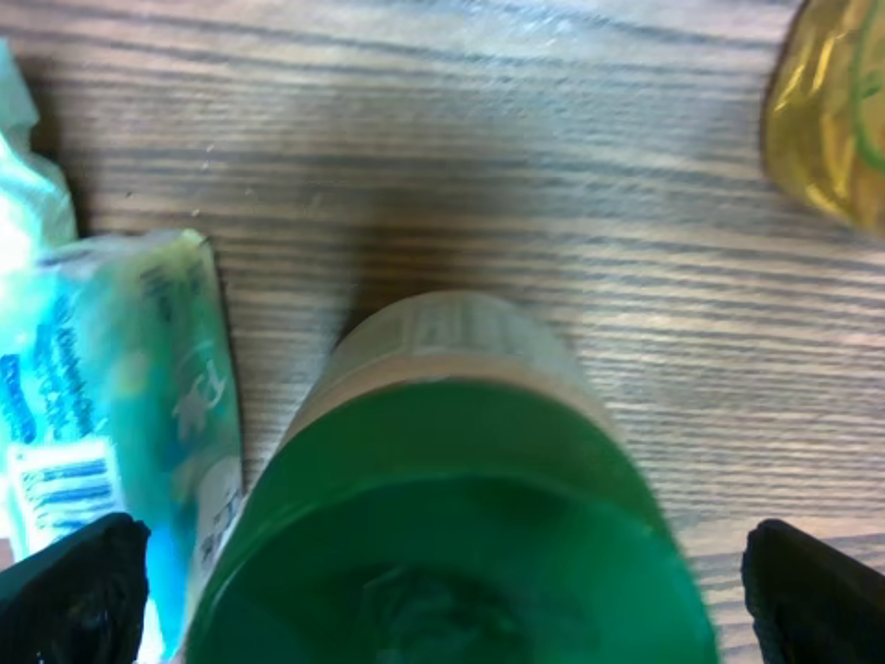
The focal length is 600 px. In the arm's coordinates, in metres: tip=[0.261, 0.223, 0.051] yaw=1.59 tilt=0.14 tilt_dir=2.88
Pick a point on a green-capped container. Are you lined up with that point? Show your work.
Green-capped container: pixel (448, 469)
Going straight down, the gripper lands at: (450, 399)
Gap right in the image ~ -0.001 m
Gap up in the image ~ 0.030 m, ignoring height (the point only appears below the landing spot because of the viewpoint)
Image right, in the arm's axes = (cos(yaw), sin(yaw)) = (cos(1.59), sin(1.59)) = (-0.019, 1.000)
Image up, in the arm's axes = (-sin(yaw), cos(yaw)) = (-1.000, -0.019)
Move = gap right * image right + gap up * image up = -0.001 * (-0.019, 1.000) + 0.030 * (-1.000, -0.019) = (-0.030, -0.002) m
Goal = tip + move = (0.261, 0.223) + (-0.030, -0.002) = (0.231, 0.221) m
Distance to move = sqrt((-0.030)**2 + (-0.002)**2) = 0.030 m
Lined up (within 0.02 m)? 0.030 >= 0.02, so no
